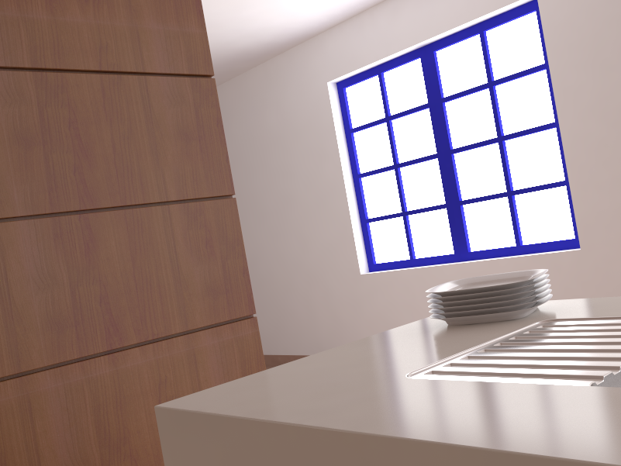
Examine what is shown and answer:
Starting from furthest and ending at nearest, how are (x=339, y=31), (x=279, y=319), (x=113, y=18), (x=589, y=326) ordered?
1. (x=279, y=319)
2. (x=339, y=31)
3. (x=113, y=18)
4. (x=589, y=326)

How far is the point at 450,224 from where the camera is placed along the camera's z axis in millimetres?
4520

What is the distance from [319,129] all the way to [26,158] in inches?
137

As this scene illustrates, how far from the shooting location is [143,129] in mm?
2088

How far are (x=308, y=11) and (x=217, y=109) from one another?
2.50 meters

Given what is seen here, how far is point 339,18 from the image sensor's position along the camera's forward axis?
4.78 metres

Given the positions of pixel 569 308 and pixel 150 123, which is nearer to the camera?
pixel 569 308

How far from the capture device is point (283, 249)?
18.6 ft

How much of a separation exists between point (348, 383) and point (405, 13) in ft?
12.8

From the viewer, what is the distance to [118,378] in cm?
193

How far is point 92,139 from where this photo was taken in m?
1.98

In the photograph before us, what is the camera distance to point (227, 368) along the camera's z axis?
217 centimetres

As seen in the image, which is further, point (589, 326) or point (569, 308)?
point (569, 308)

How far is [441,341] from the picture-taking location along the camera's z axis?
3.87 ft

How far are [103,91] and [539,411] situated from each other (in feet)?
5.50

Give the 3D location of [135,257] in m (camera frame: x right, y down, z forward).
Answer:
(-0.51, 0.07, 2.01)

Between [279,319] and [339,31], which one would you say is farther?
[279,319]

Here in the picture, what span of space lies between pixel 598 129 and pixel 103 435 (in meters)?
2.93

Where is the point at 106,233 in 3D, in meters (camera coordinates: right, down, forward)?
(-0.58, 0.00, 1.97)

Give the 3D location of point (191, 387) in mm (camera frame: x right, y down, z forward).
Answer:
(-360, 468, 2082)

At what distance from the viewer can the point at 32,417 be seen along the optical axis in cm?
177

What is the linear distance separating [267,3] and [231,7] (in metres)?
0.22

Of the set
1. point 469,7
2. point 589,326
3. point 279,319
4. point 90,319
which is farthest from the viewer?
point 279,319
